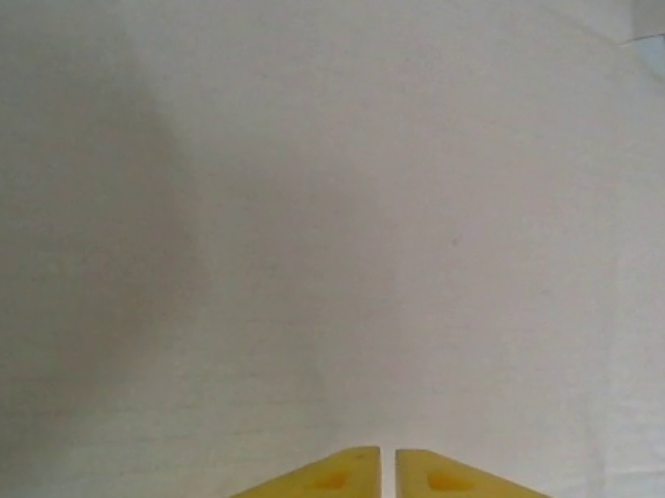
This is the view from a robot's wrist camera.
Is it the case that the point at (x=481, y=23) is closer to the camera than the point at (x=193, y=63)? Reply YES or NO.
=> NO
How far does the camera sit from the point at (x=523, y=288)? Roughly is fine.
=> 0.14 m
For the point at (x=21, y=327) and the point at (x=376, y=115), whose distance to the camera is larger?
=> The point at (x=376, y=115)
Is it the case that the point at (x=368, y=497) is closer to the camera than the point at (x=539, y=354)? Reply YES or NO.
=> YES
